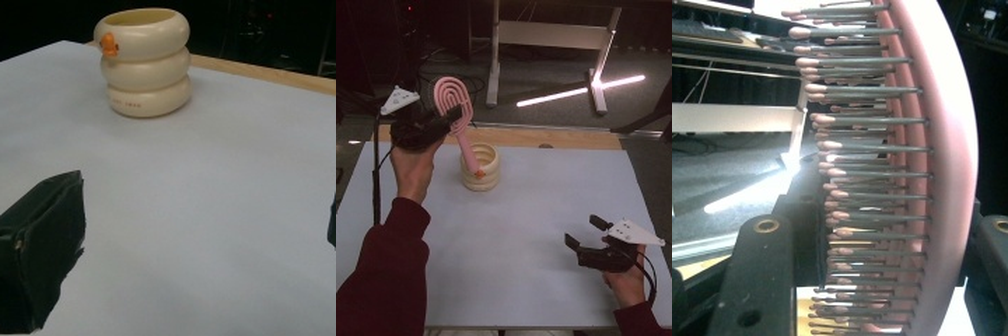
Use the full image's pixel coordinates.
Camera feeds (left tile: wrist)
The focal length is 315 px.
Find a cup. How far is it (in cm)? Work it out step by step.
Position in the image: (144, 61)
Edge pixels: (102, 64), (190, 62)
Span in pixels = √((190 - 102)² + (64 - 62)²) = 88 px
Actual span ≈ 9.5 cm
Depth = focal length · actual span / span in pixels = 315 · 9.5 / 88 = 34.0 cm
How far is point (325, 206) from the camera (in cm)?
23.3
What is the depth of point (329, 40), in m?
1.566
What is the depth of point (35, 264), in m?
0.067
